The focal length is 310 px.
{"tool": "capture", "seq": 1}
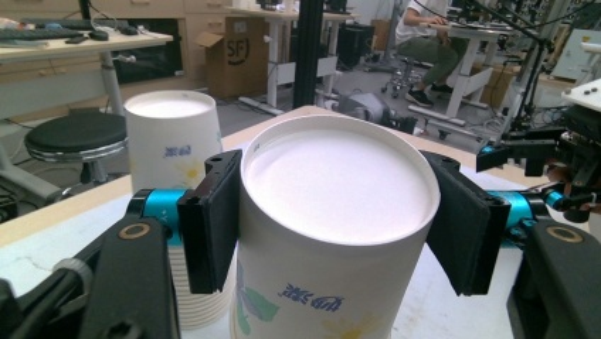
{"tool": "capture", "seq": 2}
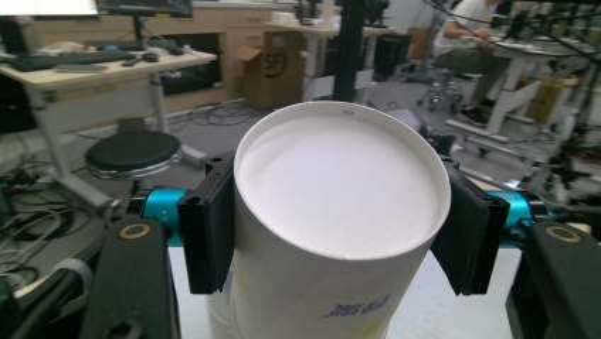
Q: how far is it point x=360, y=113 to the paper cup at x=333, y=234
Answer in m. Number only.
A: 0.05
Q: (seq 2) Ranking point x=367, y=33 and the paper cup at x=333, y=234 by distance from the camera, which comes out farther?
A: point x=367, y=33
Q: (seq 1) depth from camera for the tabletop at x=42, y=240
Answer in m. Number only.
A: 0.32
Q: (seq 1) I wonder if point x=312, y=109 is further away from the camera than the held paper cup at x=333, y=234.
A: Yes.
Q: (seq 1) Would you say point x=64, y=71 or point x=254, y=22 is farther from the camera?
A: point x=254, y=22
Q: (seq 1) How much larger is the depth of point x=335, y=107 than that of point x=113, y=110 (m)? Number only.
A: 0.69
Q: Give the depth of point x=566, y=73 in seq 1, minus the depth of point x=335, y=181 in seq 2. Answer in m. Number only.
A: 3.55
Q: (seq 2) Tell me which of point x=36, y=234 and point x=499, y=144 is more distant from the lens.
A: point x=499, y=144
